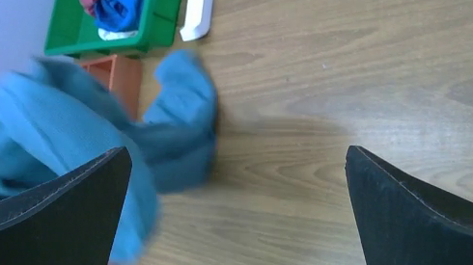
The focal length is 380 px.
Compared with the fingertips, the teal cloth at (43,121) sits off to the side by 12 cm left.
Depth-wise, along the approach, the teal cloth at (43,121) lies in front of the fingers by 6 cm.
